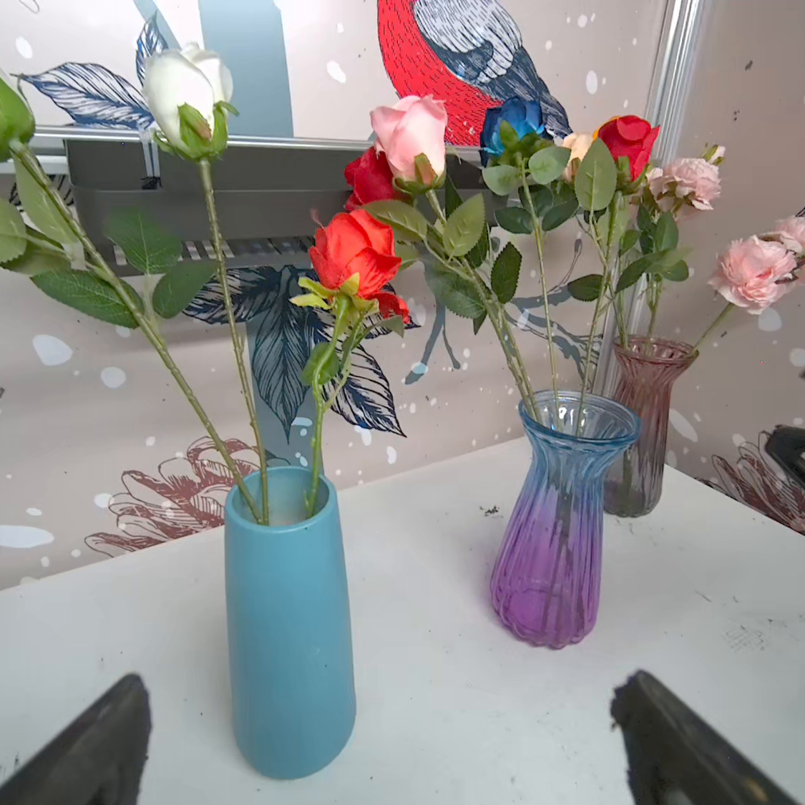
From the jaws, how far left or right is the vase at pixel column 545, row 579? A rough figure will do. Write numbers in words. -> one hundred fifty-four millimetres to the right
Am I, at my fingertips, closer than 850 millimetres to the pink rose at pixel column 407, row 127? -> yes
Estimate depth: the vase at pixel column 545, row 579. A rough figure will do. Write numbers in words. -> four hundred forty-four millimetres
